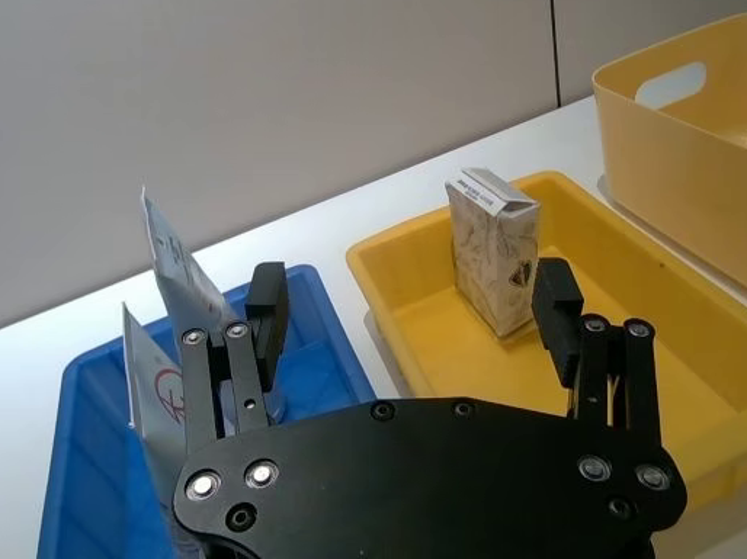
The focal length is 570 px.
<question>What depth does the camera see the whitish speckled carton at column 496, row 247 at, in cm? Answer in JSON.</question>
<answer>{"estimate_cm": 38.3}</answer>
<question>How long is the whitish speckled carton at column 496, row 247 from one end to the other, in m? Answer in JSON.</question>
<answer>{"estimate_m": 0.122}</answer>
